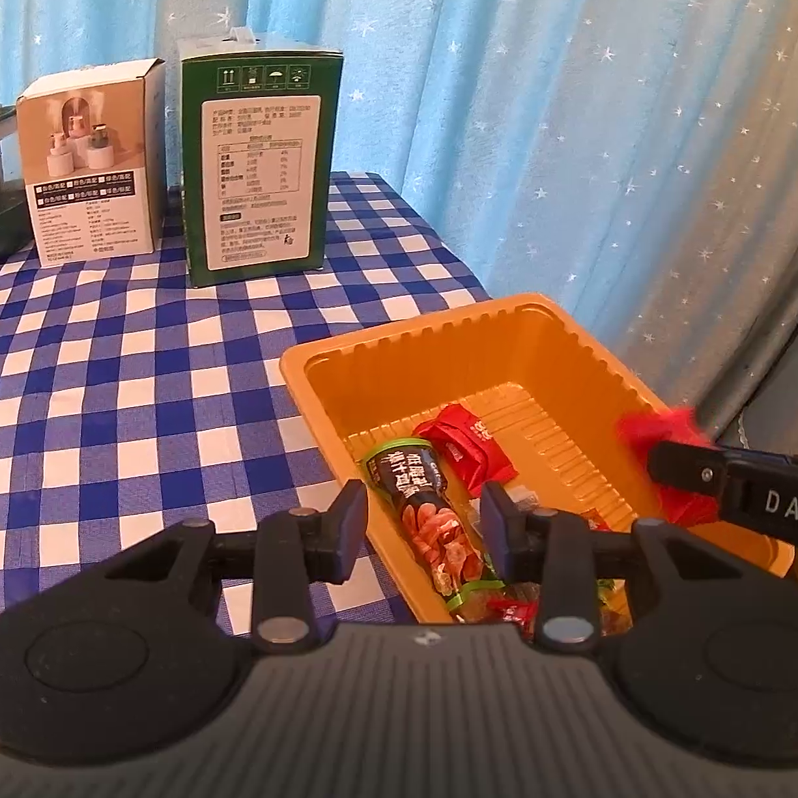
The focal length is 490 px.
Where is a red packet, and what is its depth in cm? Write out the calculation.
Location: (469, 446)
Opposite edges: (451, 465), (488, 432)
Span in pixels = sqrt((488 - 451)**2 + (465 - 432)**2) = 50 px
Real span ~ 3.2 cm
Depth = focal length * real span / span in pixels = 490 * 3.2 / 50 = 31.4 cm
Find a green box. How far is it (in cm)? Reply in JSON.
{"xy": [260, 176], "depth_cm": 35.5}
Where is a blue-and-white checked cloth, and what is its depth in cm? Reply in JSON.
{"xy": [81, 384], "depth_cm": 29.0}
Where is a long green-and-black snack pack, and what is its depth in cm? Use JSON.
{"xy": [420, 501], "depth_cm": 25.9}
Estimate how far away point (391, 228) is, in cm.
52.7
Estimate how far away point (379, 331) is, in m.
0.299
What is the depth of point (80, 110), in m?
0.301
